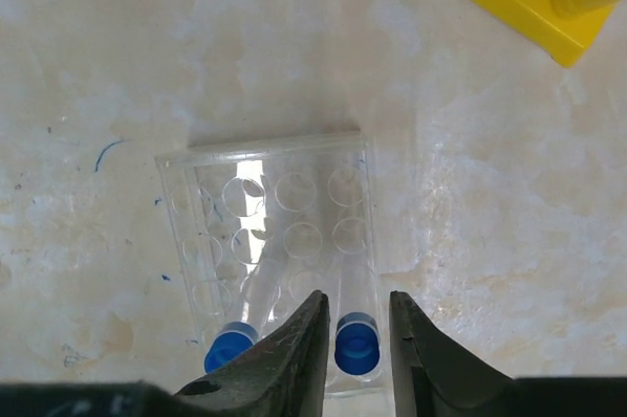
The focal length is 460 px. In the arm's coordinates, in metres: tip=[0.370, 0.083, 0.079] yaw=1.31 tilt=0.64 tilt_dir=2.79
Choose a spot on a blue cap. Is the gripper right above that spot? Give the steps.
Blue cap: pixel (355, 354)
Going straight down, the gripper lands at: (361, 299)
Error right in the picture ≈ -0.002 m
Error up in the picture ≈ -0.007 m
Picture right, in the arm's axes = (cos(yaw), sin(yaw)) = (cos(1.31), sin(1.31)) = (0.258, 0.966)
Picture up, in the arm's axes = (-sin(yaw), cos(yaw)) = (-0.966, 0.258)
Move = error right × picture right + error up × picture up = -0.002 × (0.258, 0.966) + (-0.007) × (-0.966, 0.258) = (0.006, -0.004) m
New position = tip + move = (0.370, 0.083) + (0.006, -0.004) = (0.376, 0.079) m
Distance to move = √(0.006² + (-0.004)²) = 0.007 m
Lined up (within 0.02 m)? 0.007 < 0.02, so yes
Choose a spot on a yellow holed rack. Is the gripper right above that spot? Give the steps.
Yellow holed rack: pixel (554, 11)
Going straight down, the gripper lands at: (361, 299)
Error right in the picture ≈ 0.076 m
Error up in the picture ≈ 0.100 m
Picture right, in the arm's axes = (cos(yaw), sin(yaw)) = (cos(1.31), sin(1.31)) = (0.258, 0.966)
Picture up, in the arm's axes = (-sin(yaw), cos(yaw)) = (-0.966, 0.258)
Move = error right × picture right + error up × picture up = 0.076 × (0.258, 0.966) + 0.100 × (-0.966, 0.258) = (-0.077, 0.099) m
New position = tip + move = (0.370, 0.083) + (-0.077, 0.099) = (0.293, 0.182) m
Distance to move = √((-0.077)² + 0.099²) = 0.125 m
Lined up (within 0.02 m)? 0.125 ≥ 0.02, so no
